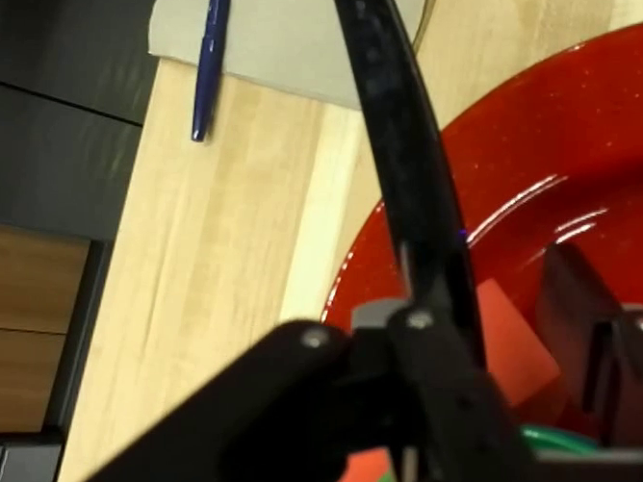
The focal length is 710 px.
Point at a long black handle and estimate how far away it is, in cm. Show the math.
Pixel: (401, 125)
Edges: (378, 177), (446, 161)
Apparent size = √((446 − 378)² + (177 − 161)²) = 70 px
Actual size ≈ 1.6 cm
Depth = focal length × actual size / apparent size = 710 × 1.6 / 70 = 16.2 cm
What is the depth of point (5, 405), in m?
2.303
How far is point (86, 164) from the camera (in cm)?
232.0
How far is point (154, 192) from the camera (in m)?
0.422
